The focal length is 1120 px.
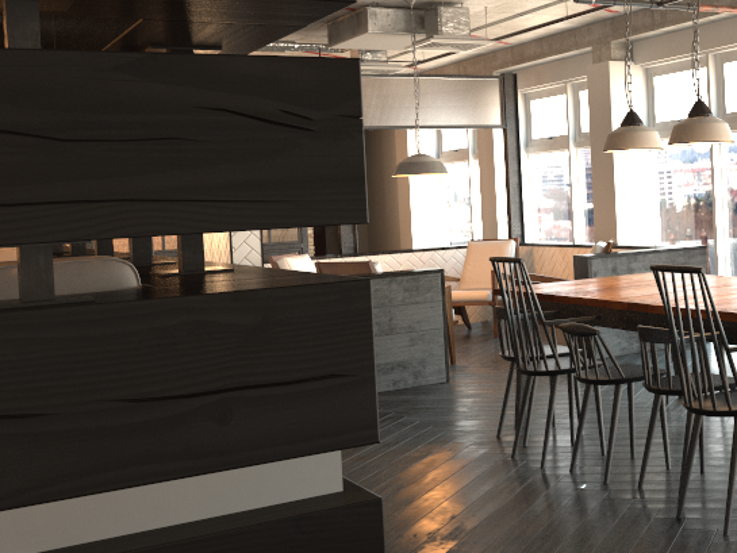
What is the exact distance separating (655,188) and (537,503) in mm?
7210

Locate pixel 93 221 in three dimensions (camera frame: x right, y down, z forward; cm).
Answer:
(-39, -9, 192)

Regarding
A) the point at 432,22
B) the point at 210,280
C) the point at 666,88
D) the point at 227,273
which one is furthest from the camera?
the point at 666,88

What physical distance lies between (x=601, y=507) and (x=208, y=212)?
3204 mm

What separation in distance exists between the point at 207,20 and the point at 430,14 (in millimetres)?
8378

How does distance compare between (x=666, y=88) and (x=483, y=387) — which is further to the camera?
(x=666, y=88)

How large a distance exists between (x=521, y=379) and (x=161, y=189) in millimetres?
4775

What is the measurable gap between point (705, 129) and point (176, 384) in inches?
161

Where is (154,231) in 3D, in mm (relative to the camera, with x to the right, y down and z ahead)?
(-315, -74, 1950)

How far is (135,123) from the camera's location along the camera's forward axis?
6.35 ft

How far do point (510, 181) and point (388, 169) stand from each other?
5.29 metres

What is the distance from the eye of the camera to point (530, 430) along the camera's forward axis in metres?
6.45

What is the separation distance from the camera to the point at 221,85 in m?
1.97

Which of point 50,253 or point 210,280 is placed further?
point 210,280

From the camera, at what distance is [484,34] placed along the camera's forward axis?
485 inches

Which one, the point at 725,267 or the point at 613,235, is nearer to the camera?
the point at 725,267

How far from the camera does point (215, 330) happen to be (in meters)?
1.99

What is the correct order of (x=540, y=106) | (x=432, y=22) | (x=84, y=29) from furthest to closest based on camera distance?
(x=540, y=106), (x=432, y=22), (x=84, y=29)

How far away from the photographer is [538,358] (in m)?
5.89

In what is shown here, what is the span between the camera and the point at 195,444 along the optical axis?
6.52 feet

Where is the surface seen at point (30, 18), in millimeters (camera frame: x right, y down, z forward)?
(-508, -412, 1998)

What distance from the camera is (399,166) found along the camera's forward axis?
10.2 m

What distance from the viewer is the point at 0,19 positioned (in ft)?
15.5
